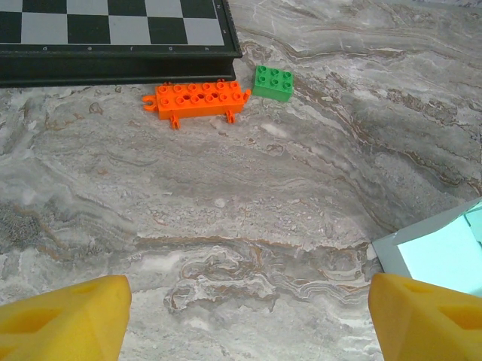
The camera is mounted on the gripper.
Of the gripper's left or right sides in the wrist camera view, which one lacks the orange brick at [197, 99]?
right
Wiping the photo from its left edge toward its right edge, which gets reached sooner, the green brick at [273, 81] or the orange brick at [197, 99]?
the orange brick
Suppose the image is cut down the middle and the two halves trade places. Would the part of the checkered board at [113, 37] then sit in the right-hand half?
yes
